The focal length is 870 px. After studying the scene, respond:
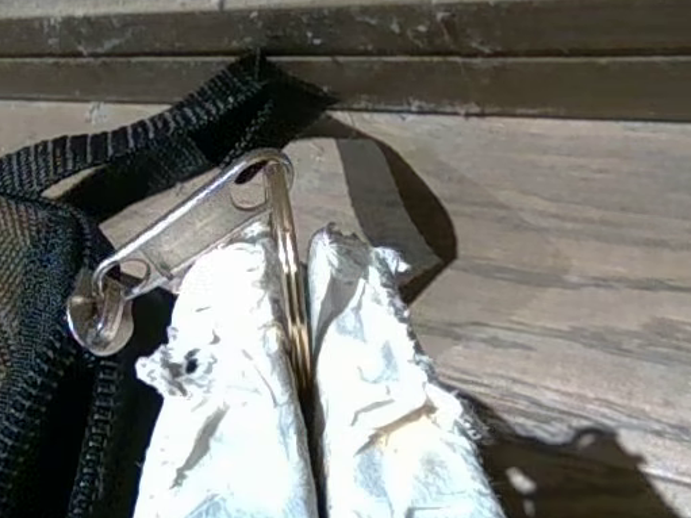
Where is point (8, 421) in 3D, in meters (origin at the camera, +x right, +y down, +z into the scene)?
(-0.046, 0.022, 0.114)

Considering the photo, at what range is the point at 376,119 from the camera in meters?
0.31

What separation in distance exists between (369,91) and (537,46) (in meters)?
0.06

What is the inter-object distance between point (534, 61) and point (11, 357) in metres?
0.20

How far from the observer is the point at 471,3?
0.841 ft

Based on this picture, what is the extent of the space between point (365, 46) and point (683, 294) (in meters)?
0.12

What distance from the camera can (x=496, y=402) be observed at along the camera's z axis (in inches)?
10.39

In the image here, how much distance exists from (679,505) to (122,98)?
0.25 m

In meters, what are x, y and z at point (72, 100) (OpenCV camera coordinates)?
(-0.119, -0.069, 0.372)

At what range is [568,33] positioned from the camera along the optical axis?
0.841 feet

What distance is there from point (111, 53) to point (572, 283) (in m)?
0.19

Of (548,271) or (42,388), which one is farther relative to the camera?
(548,271)

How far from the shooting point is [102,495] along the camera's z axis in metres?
0.12

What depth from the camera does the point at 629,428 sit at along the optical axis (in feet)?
0.81

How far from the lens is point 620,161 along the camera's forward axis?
0.28 m

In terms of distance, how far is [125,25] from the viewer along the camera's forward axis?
1.016ft

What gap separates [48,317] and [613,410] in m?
0.18

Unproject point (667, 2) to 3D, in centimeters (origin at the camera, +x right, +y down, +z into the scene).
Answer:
(7.9, -6.4, 23.7)

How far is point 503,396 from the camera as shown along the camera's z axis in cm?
26.4
